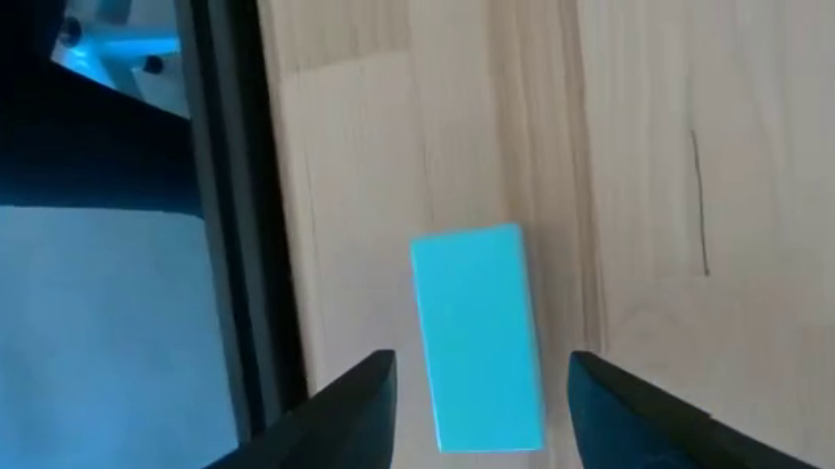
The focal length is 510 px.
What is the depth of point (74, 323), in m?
0.91
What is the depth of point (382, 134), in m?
0.15
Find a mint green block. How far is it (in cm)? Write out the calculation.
Position in the image: (476, 361)
Edges: (423, 349), (536, 335)
Span in the image = sqrt((536 - 423)^2 + (349 - 335)^2) = 114 px
Actual span ≈ 2.8 cm
Depth = focal length * actual span / span in the image = 510 * 2.8 / 114 = 12.5 cm
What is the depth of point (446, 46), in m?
0.14
